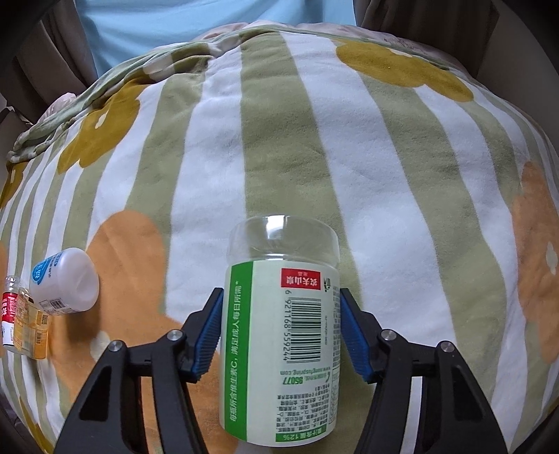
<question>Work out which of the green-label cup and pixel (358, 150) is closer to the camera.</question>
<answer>the green-label cup</answer>
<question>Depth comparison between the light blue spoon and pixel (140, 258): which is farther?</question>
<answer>This photo doesn't show any light blue spoon.</answer>
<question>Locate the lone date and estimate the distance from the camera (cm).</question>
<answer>I can't answer that: there isn't a lone date in the photo.</answer>
